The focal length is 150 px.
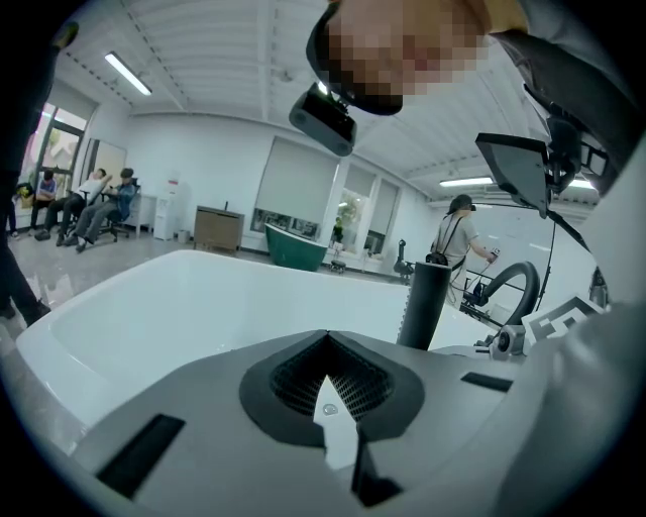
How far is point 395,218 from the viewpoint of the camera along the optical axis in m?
3.85

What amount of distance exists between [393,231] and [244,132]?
4.25 meters

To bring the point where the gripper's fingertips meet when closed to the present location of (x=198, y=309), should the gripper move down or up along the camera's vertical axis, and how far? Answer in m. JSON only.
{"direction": "down", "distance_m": 0.115}

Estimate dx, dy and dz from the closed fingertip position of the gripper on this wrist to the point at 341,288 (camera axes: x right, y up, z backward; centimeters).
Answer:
(6.2, -8.2, -53.4)

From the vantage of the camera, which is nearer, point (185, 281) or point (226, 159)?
point (185, 281)

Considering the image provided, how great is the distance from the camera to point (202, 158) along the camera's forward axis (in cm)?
221.2

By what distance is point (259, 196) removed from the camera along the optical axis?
287.9 centimetres

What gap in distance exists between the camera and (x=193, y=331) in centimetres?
35.1

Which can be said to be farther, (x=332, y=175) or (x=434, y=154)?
(x=332, y=175)

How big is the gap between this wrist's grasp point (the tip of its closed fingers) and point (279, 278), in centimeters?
50.6

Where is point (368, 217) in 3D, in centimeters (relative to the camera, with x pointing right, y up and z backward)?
(109.0, 98.6, -365.7)

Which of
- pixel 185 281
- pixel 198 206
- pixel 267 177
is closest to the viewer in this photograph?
pixel 185 281

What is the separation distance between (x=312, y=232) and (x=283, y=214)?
78.0 centimetres

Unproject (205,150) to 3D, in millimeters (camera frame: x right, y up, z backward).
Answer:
(-2397, 2123, -2192)

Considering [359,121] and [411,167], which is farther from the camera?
[411,167]

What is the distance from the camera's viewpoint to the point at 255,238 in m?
3.02

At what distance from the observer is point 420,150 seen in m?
2.36

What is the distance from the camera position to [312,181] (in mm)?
3147

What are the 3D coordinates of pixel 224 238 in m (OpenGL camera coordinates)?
(-1.725, 0.310, -2.315)

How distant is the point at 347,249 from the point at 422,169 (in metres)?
2.70

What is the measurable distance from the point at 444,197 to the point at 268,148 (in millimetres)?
4940

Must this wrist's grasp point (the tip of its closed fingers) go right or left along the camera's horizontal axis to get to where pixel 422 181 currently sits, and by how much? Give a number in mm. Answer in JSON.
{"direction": "right", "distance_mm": 2630}

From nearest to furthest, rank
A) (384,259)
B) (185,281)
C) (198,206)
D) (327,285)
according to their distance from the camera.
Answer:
(185,281) < (327,285) < (198,206) < (384,259)

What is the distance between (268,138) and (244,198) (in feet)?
4.45

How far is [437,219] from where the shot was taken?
415.1cm

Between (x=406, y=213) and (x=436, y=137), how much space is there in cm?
230.0

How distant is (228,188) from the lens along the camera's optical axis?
2586mm
